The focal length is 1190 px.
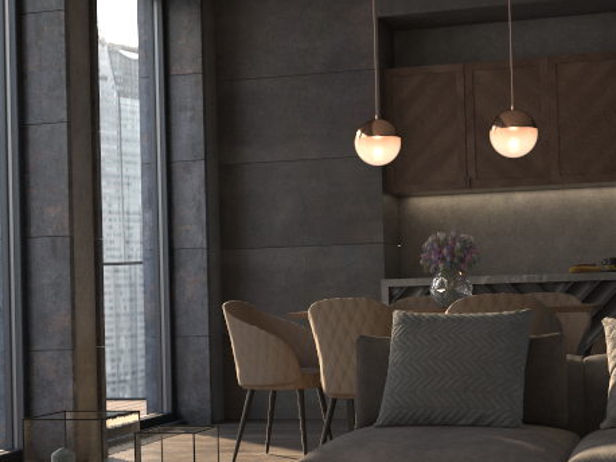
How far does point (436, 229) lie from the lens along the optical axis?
8.50 m

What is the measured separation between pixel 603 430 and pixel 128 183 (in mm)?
4395

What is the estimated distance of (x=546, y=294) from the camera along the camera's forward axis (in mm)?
6607

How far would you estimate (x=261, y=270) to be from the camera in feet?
27.4

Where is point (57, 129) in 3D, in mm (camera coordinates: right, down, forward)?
(-1327, -532, 6353)

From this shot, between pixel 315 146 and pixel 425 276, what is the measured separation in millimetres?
1231

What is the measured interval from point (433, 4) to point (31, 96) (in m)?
2.98

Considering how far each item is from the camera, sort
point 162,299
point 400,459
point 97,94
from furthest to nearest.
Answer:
point 162,299 → point 97,94 → point 400,459

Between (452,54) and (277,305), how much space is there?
2182mm

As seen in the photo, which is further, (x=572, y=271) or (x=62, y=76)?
(x=572, y=271)

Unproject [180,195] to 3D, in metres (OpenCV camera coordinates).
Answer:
(-0.87, -0.24, 8.20)

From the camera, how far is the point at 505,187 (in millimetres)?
8064

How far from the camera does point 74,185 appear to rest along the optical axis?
6.45m

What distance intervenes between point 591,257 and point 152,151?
3093 millimetres

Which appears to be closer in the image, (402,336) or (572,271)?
(402,336)

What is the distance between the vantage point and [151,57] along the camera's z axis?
26.7 ft

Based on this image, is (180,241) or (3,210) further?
(180,241)

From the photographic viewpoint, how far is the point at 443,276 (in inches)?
232

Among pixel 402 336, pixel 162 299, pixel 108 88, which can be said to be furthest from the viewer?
pixel 162 299

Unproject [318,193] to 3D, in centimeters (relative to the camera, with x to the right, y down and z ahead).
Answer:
(7, -26, 826)

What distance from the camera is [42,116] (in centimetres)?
638

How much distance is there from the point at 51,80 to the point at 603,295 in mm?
3678

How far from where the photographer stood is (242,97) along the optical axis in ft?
27.8
